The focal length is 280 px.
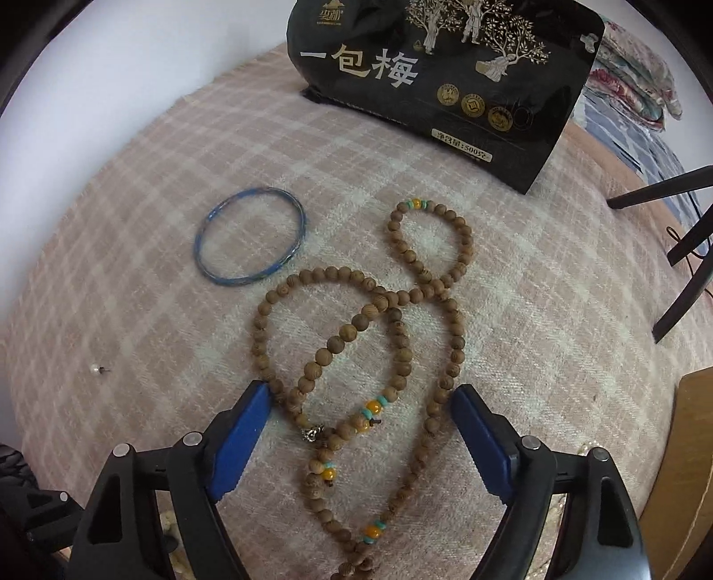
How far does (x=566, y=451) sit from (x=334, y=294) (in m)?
0.149

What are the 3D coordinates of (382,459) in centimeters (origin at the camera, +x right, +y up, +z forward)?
(1.0, -6.4, 10.5)

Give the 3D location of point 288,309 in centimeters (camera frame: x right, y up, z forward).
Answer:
(-3.4, 0.0, 12.9)

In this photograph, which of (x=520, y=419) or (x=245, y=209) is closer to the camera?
(x=520, y=419)

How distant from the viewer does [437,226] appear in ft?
0.472

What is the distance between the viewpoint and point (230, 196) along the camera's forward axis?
15.5 centimetres

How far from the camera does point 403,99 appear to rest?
0.155 metres

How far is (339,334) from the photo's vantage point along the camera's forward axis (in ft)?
0.406

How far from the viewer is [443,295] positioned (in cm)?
12.8

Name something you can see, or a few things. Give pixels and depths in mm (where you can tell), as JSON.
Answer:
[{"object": "black snack bag", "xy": [446, 80], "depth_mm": 126}, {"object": "blue bangle", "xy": [252, 241]}, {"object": "long wooden bead necklace", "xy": [455, 344]}]

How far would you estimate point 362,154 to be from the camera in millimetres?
166

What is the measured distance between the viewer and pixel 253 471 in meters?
0.102

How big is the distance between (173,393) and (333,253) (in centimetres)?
11.4

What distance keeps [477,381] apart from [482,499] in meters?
0.058

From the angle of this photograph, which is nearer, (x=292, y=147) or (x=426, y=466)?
(x=426, y=466)

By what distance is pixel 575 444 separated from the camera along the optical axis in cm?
9.9

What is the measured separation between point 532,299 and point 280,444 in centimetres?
14.6

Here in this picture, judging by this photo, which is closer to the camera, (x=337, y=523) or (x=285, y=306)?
(x=337, y=523)
